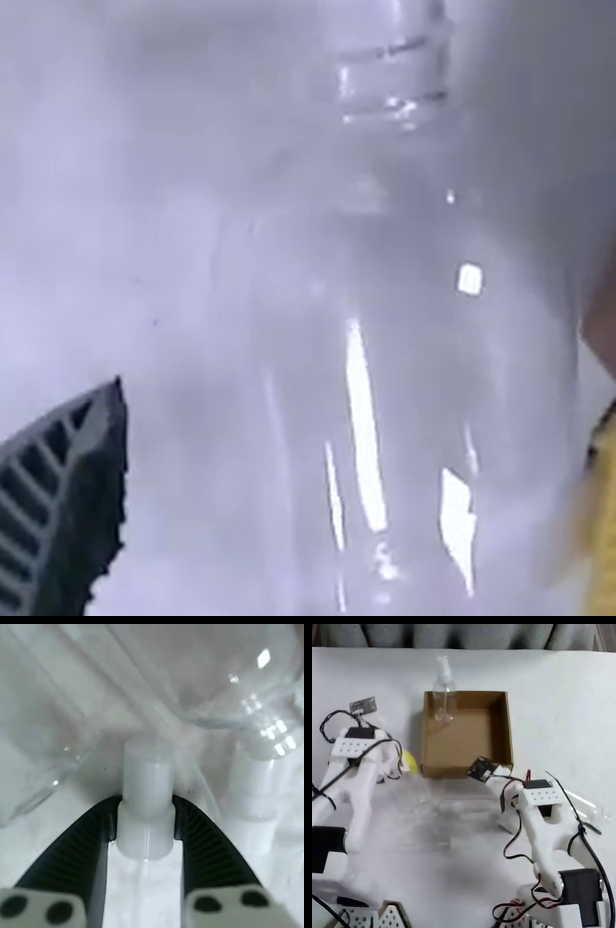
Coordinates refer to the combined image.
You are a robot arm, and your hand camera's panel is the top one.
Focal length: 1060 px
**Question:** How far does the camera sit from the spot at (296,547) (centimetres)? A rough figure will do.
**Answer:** Approximately 17 cm

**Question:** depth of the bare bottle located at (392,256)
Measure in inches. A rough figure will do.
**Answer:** Approximately 6 in

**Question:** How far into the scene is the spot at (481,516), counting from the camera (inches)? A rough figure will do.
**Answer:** Approximately 7 in

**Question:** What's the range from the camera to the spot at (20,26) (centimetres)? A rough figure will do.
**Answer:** Approximately 13 cm

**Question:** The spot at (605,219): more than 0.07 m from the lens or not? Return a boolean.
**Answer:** True

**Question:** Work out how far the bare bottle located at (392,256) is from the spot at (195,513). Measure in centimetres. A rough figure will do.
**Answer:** Approximately 5 cm

